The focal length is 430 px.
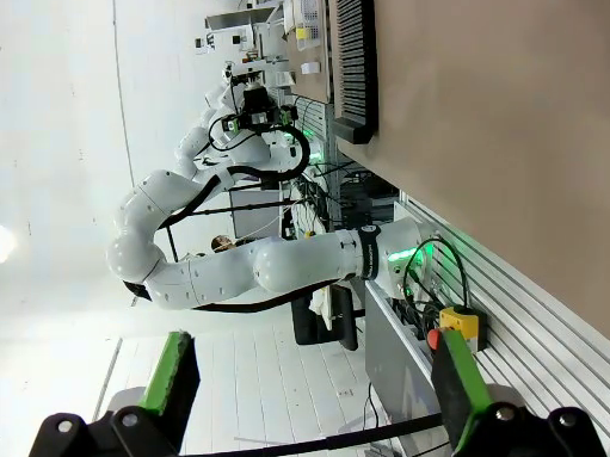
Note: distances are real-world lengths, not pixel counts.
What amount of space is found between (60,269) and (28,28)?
3158mm

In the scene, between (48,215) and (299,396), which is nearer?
(299,396)

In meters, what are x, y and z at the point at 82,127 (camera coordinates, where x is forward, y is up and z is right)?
(4.615, 1.211, -2.682)

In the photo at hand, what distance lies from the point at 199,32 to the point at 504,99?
4854 millimetres

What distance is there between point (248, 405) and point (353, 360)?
1.013 metres

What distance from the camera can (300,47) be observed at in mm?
2020

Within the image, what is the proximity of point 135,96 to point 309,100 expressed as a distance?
10.460ft

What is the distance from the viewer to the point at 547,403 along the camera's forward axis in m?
0.547

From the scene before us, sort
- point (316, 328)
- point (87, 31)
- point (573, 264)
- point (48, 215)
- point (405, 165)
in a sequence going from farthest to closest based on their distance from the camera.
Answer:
1. point (48, 215)
2. point (87, 31)
3. point (316, 328)
4. point (405, 165)
5. point (573, 264)

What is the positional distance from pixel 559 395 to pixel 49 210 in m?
5.667

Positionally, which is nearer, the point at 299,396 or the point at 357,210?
the point at 357,210

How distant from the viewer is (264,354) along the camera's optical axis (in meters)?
3.808

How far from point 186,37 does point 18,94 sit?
2245mm

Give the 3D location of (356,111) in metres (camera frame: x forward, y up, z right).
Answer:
(0.818, 0.229, 0.101)

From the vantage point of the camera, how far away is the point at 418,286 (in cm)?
97.6

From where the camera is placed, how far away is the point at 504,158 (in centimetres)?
40.4

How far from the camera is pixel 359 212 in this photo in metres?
2.383

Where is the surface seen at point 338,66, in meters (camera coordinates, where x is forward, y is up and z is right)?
(0.971, 0.385, 0.080)

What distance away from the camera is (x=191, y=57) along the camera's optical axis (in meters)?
4.600

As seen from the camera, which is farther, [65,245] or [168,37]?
[65,245]

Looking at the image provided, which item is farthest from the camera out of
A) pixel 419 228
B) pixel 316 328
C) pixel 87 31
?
pixel 87 31

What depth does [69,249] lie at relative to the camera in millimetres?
5064

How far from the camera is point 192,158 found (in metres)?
2.020
